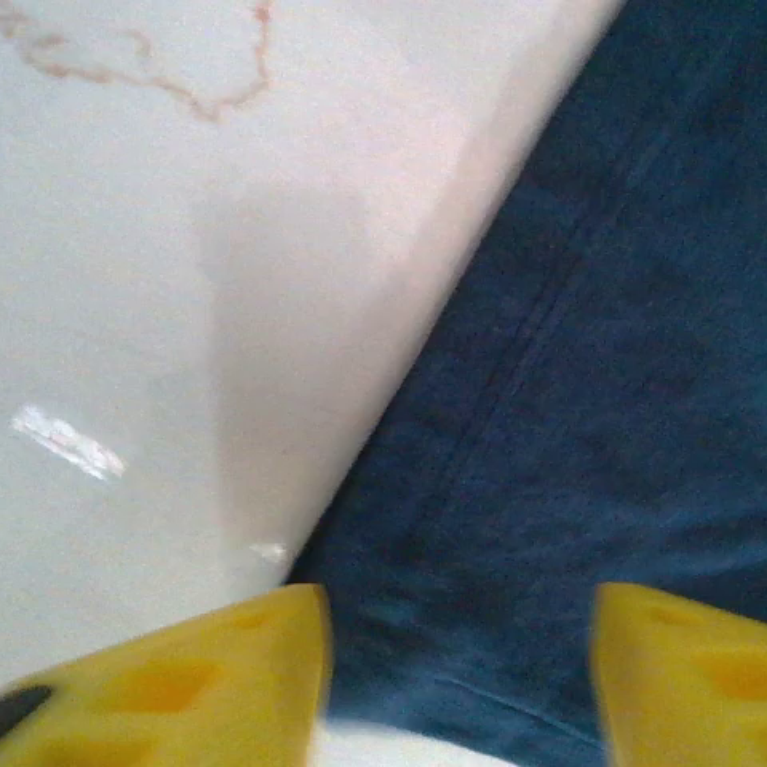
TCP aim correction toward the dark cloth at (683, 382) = Right by 49 millimeters, up by 13 millimeters
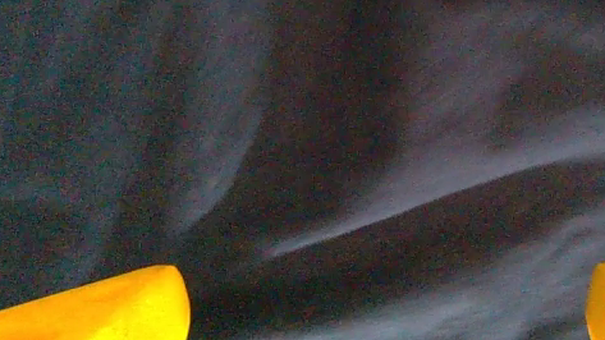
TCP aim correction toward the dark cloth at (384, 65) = Left by 0 millimeters, up by 19 millimeters
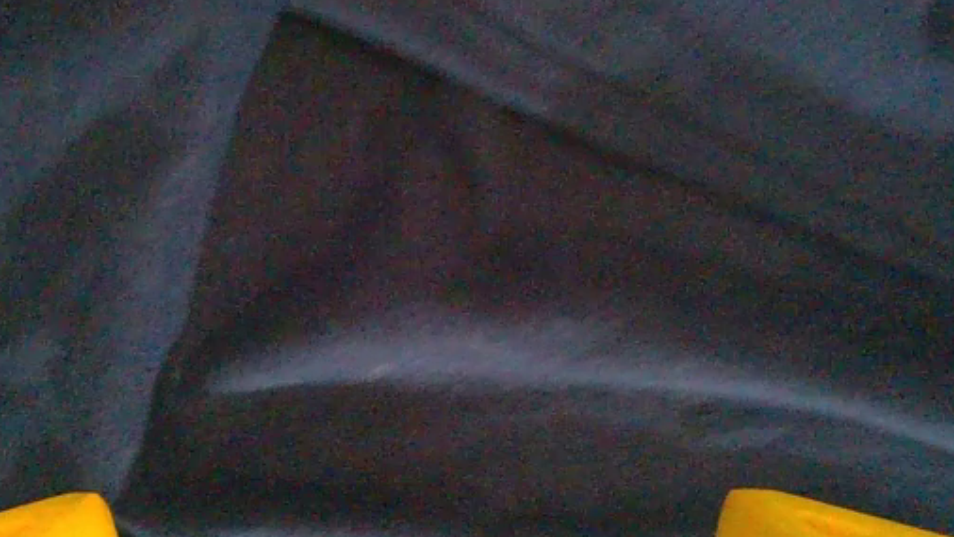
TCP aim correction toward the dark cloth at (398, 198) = Left by 3 millimeters, up by 16 millimeters
